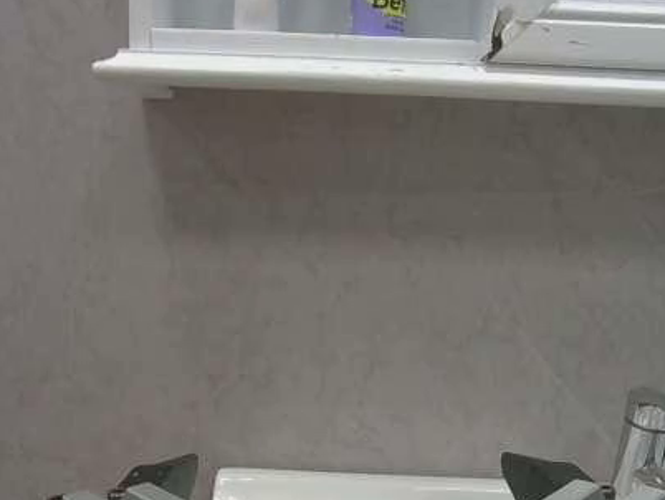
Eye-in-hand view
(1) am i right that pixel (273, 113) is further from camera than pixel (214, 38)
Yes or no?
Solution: Yes.
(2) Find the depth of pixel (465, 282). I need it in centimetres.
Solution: 62.8
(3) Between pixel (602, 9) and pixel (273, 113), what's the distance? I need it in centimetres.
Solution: 28.1
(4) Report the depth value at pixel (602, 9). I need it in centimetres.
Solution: 49.3
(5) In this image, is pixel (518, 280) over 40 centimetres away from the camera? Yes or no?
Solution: Yes.
